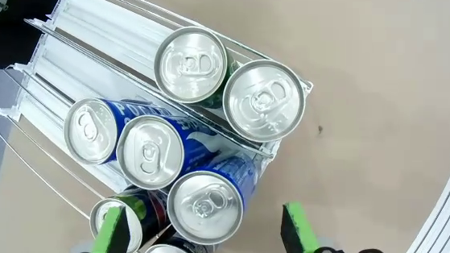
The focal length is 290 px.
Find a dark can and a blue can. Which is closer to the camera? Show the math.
Dark can: pixel (146, 206), depth ≈ 23.5 cm
Blue can: pixel (207, 202), depth ≈ 18.6 cm
Compare the depths: 18.6 < 23.5
Closer to the camera: blue can
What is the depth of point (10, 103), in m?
1.54
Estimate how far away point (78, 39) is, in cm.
37.0
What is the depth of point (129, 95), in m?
0.35
